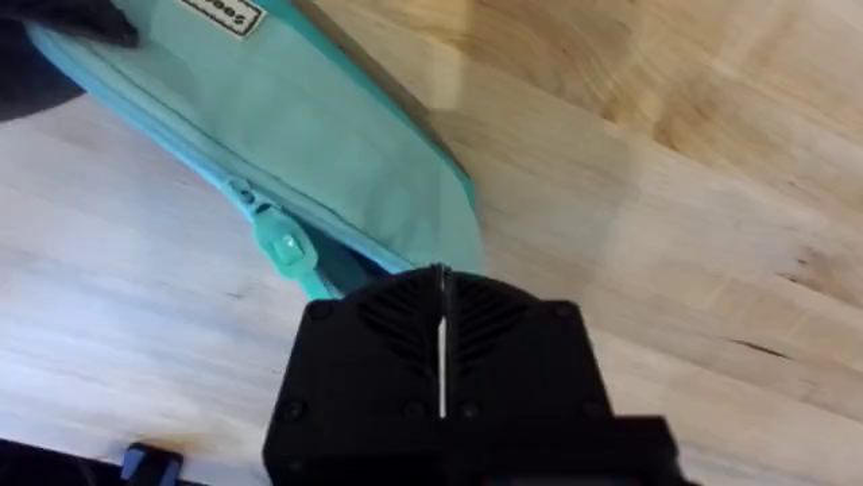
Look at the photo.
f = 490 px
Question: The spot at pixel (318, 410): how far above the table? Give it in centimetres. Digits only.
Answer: 19.9

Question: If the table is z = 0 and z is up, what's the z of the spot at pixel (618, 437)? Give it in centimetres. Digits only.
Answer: 21.8

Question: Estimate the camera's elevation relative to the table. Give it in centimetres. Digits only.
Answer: 27.0

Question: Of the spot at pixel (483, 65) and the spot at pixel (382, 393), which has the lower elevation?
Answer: spot at pixel (483, 65)

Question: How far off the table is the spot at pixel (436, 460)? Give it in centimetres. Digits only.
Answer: 21.9

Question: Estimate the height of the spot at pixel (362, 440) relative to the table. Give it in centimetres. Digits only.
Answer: 21.4

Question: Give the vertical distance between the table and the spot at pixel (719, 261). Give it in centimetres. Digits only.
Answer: 0.0

